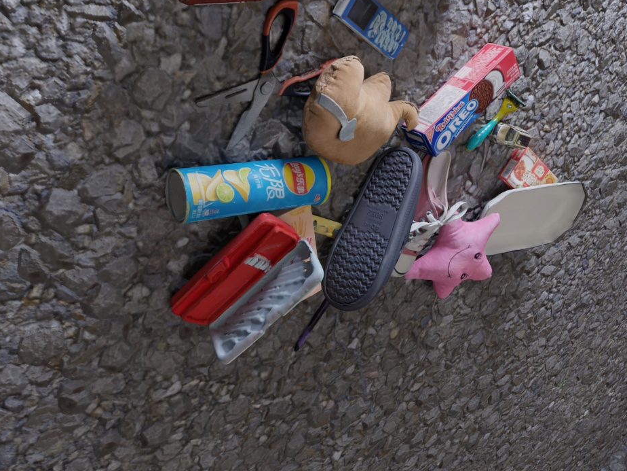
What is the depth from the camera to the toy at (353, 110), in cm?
86.9
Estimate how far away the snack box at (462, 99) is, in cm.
98.6
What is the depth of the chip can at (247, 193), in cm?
81.7
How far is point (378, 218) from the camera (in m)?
0.924
